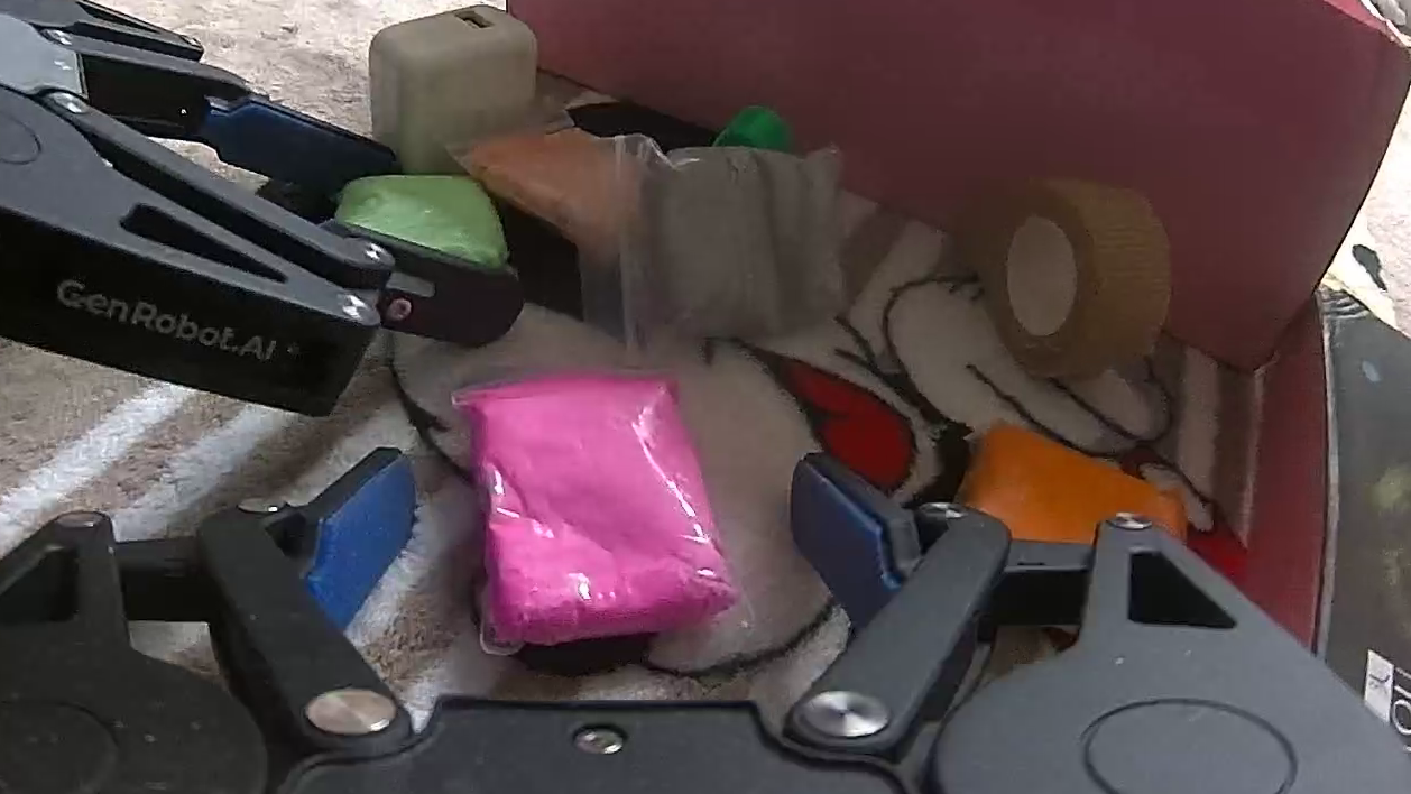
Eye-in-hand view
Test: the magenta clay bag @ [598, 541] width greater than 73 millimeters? No.
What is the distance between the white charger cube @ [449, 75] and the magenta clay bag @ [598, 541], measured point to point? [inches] Approximately 5 inches.
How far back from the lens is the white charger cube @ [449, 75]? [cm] Approximately 21 centimeters.
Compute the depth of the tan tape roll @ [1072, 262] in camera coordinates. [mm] Approximately 167 millimeters.
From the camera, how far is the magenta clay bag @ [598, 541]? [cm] Approximately 13 centimeters.
